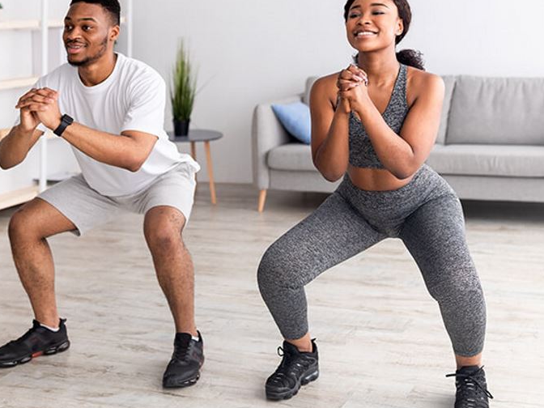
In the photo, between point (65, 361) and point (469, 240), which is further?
point (469, 240)

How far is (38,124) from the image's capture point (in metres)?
2.95

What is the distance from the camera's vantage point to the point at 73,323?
364cm

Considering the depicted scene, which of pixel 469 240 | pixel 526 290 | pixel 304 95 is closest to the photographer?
pixel 526 290

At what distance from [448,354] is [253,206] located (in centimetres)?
284

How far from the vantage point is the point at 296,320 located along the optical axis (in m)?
2.97

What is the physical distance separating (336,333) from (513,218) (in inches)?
96.9

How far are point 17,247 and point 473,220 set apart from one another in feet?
10.2

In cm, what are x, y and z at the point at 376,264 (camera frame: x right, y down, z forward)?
(45, 26, 463)

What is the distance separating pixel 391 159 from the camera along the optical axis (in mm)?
2701

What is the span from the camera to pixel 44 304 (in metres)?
3.27

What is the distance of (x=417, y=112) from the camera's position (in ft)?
9.17

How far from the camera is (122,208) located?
131 inches

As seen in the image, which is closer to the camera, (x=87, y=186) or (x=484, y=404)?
(x=484, y=404)

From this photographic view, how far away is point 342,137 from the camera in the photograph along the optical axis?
108 inches

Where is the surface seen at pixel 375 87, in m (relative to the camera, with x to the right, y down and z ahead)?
(0.28, -0.32, 2.88)

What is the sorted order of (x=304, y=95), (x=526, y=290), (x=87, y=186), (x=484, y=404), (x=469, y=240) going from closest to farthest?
1. (x=484, y=404)
2. (x=87, y=186)
3. (x=526, y=290)
4. (x=469, y=240)
5. (x=304, y=95)

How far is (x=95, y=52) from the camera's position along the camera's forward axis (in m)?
3.10

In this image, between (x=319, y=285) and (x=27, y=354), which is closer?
(x=27, y=354)

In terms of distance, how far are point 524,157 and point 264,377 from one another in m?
2.76

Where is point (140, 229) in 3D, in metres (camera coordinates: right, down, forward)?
(-0.66, 0.13, 5.32)

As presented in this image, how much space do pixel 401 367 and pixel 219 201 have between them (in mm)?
3107

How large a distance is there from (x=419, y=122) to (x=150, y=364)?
1117 millimetres
